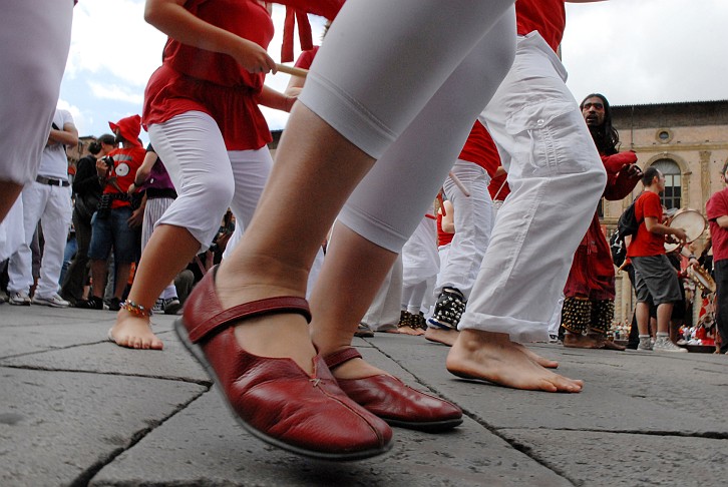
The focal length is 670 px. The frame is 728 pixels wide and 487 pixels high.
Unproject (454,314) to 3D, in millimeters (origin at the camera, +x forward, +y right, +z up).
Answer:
(3701, 503, -392)

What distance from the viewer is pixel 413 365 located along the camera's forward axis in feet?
7.29

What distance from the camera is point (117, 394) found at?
114 cm

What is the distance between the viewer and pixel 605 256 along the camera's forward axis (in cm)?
474

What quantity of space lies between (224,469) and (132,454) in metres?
0.12

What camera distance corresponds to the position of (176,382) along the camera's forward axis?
1.39 meters

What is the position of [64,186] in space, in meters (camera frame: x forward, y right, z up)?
(6.01, -2.69, 0.51)

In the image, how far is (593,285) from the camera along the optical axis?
461cm

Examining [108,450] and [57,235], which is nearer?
[108,450]

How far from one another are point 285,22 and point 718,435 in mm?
1222

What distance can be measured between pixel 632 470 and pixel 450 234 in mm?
5138

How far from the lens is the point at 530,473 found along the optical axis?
816 mm

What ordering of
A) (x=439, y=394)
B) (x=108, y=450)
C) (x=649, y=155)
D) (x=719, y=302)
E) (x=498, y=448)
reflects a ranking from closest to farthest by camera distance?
(x=108, y=450)
(x=498, y=448)
(x=439, y=394)
(x=719, y=302)
(x=649, y=155)

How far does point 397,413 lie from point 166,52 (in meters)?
2.02

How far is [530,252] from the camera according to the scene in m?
1.80

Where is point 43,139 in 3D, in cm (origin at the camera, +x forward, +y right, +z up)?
(132, -64, 21)

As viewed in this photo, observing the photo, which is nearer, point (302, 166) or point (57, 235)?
point (302, 166)

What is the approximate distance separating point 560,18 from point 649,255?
453cm

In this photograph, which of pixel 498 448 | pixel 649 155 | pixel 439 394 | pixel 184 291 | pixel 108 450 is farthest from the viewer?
pixel 649 155

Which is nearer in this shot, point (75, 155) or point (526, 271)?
point (526, 271)

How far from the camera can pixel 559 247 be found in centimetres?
183

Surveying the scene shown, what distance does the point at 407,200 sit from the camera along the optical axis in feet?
4.06

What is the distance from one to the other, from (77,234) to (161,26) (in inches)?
204
